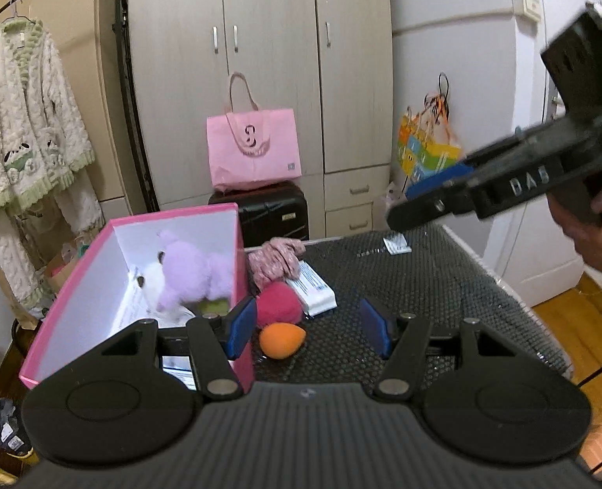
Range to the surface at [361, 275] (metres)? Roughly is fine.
0.42 m
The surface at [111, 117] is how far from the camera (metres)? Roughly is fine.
0.92 m
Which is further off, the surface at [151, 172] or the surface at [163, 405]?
The surface at [151, 172]
